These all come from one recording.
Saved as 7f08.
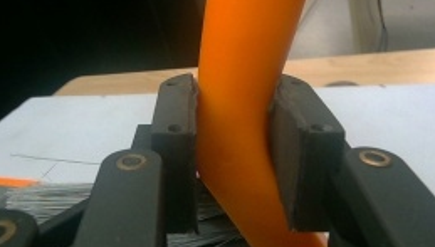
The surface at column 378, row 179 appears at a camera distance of 6.9 centimeters.
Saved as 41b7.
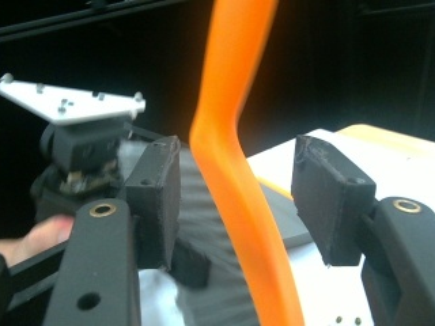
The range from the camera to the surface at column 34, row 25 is 84.8 centimeters.
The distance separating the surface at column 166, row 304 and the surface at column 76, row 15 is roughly 90.7 centimeters.
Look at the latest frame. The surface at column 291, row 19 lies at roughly 124.5 centimeters from the camera.
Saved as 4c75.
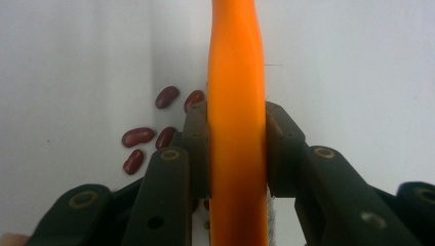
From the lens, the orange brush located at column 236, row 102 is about 7.1 centimeters away.
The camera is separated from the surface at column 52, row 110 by 10.6 centimeters.
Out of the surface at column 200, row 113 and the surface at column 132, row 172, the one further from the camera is the surface at column 132, row 172.
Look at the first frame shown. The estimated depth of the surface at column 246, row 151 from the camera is 9.8 centimeters.
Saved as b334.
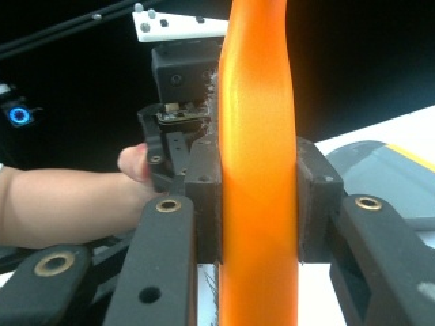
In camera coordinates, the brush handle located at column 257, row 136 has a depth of 8.3 centimeters.
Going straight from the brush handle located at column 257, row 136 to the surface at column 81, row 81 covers 104.4 centimeters.
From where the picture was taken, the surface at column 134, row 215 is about 34.4 centimeters away.
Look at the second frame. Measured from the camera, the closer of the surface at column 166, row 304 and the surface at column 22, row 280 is the surface at column 22, row 280.
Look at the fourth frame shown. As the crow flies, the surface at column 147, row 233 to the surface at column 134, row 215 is 29.5 centimeters.
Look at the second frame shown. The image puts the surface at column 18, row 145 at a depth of 91.9 centimeters.
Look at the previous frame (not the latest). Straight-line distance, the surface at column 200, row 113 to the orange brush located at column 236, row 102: 1.8 centimeters.
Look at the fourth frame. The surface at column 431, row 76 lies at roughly 110.8 centimeters from the camera.
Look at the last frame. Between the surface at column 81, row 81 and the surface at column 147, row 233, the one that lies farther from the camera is the surface at column 81, row 81.
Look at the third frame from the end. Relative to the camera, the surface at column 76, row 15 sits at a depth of 88.3 centimeters.
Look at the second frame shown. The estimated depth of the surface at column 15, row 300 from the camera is 6.2 centimeters.
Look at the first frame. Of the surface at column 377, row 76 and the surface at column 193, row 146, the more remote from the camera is the surface at column 377, row 76.
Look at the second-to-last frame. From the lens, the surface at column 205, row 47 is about 13.8 centimeters away.
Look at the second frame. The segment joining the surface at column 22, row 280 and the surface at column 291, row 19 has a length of 138.5 centimeters.
